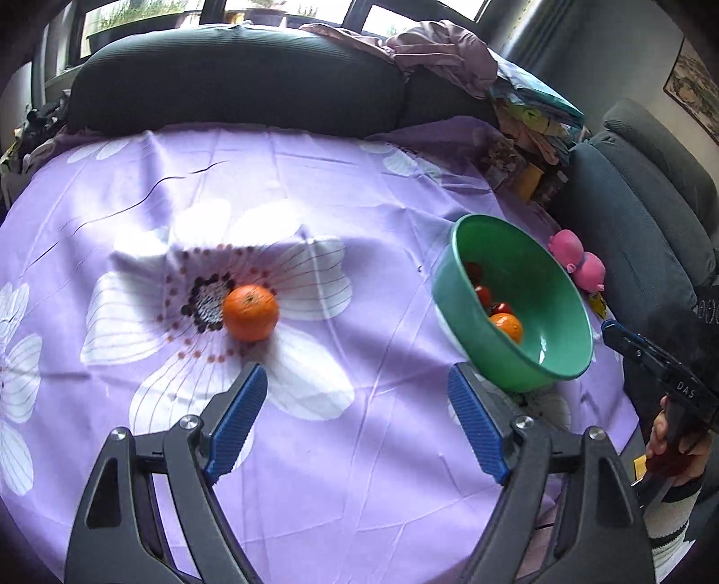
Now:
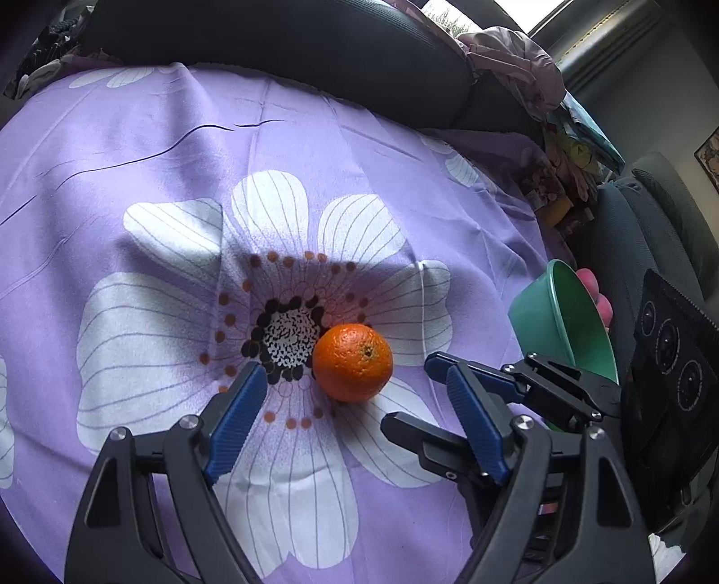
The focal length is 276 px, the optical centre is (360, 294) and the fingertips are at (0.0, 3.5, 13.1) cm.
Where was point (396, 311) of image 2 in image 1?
[295, 277]
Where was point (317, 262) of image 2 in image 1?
[226, 249]
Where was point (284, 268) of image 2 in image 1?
[204, 256]
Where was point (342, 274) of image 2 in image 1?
[244, 255]
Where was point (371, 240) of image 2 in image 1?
[271, 230]
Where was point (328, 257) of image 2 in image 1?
[234, 245]
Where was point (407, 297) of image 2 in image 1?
[302, 266]
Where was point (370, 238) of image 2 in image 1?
[270, 229]
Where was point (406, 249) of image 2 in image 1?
[300, 231]
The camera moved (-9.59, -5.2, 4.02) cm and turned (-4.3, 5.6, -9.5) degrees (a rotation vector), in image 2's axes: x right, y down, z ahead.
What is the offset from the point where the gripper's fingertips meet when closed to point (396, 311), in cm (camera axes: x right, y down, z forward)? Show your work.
In image 1: (295, 277)
Lens distortion: small
With the camera's turn undone = (295, 277) rotated by (4.3, -5.6, 9.5) degrees = (271, 242)
Parallax in x = 271 - 396 = -125 px
Pixels from centre = 271 - 360 = -89 px
Depth = (focal length × move right - pixels from centre × move ahead) / parallax = (276 × (-9.59) - (-89) × 4.02) / (-125) = (-2646.84 - (-357.78)) / (-125) = -2289.06 / (-125) = 18.3 cm
Right of the camera = (x - centre x) × depth / focal length = (396 - 360) × 18.3 / 276 = 2.4 cm
Down from the camera = (y - centre y) × depth / focal length = (311 - 294) × 18.3 / 276 = 1.1 cm
Offset = (right, down, depth) - fingertips = (2.4, 1.1, 18.3) - (0.0, 3.5, 13.1) = (2.4, -2.4, 5.2) cm
If I closed now, would that point be between the fingertips? no
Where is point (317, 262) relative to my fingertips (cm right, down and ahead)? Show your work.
In image 1: (226, 249)
Lens distortion: too large to triangulate
Depth by eye ≈ 14.7 cm
Right of the camera = (x - centre x) × depth / focal length = (317 - 360) × 14.7 / 276 = -2.3 cm
Down from the camera = (y - centre y) × depth / focal length = (262 - 294) × 14.7 / 276 = -1.7 cm
Offset = (right, down, depth) - fingertips = (-2.3, -1.7, 14.7) - (0.0, 3.5, 13.1) = (-2.3, -5.2, 1.6) cm
If I closed now, would that point be between the fingertips? no
